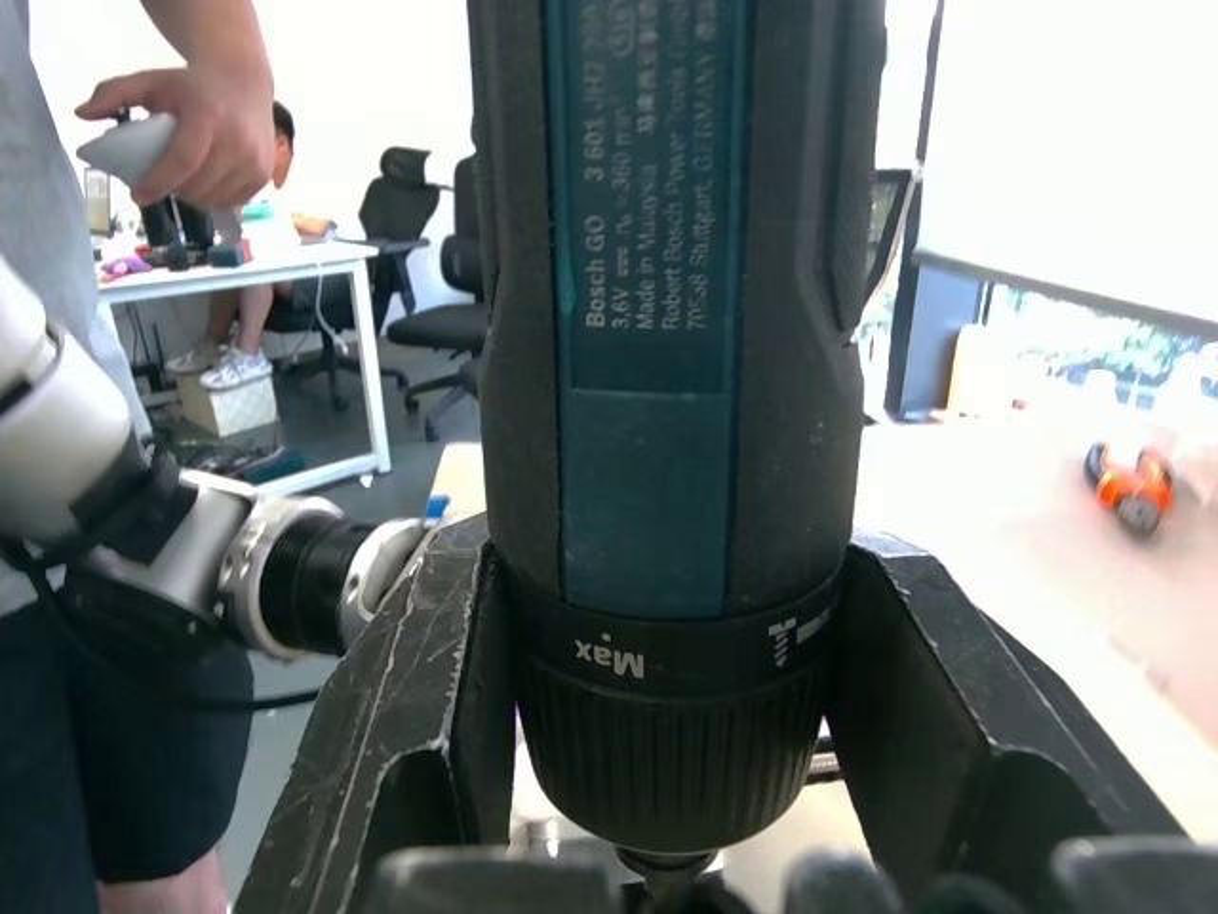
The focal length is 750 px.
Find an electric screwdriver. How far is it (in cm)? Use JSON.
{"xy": [674, 172], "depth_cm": 5.9}
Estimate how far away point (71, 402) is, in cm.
25.5
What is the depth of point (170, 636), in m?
0.298
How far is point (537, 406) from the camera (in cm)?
6.7
